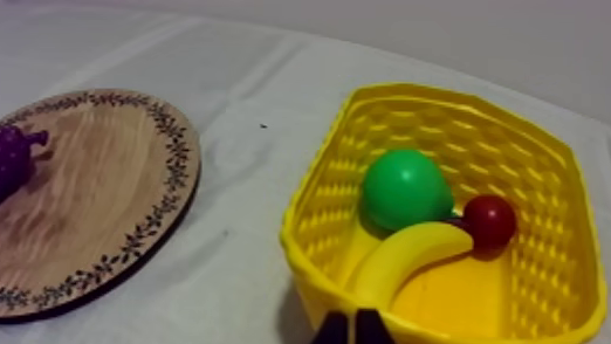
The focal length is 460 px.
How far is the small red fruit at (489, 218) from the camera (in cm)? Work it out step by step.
Physical span ≈ 4.5 cm
Edges: (480, 196), (501, 246)
Span in the image = sqrt((501 - 480)^2 + (246 - 196)^2) = 54 px
Depth = focal length * physical span / span in the image = 460 * 4.5 / 54 = 38.3 cm
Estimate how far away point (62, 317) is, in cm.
26.6
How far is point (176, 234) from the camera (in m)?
0.340
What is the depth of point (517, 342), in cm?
19.8
